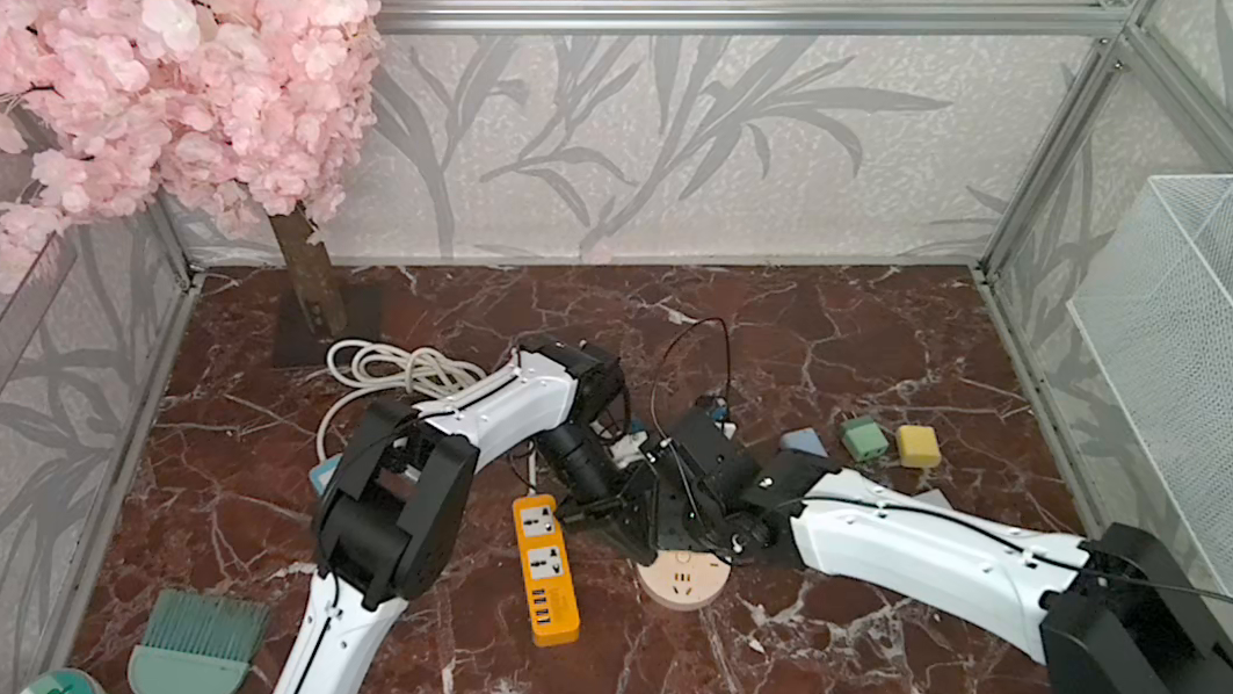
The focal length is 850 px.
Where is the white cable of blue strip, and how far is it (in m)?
(368, 367), 1.098 m
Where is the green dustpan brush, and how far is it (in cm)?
(196, 651), 87.5 cm
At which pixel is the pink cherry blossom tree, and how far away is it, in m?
(193, 33), 0.590 m
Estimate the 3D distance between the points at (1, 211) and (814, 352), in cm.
92.5
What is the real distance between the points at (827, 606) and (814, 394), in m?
0.281
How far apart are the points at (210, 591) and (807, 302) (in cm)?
84.0
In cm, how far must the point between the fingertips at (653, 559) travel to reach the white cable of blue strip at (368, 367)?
44.2
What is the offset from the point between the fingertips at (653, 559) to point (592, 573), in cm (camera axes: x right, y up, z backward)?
-6.3, -2.3, -3.1
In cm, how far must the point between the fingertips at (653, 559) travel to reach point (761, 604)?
12.8
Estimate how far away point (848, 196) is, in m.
1.193
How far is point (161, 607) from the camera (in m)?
0.900
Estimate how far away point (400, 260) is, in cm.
125.5
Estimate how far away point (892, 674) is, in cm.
86.4
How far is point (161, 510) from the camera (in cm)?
98.6
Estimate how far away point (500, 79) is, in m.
1.044
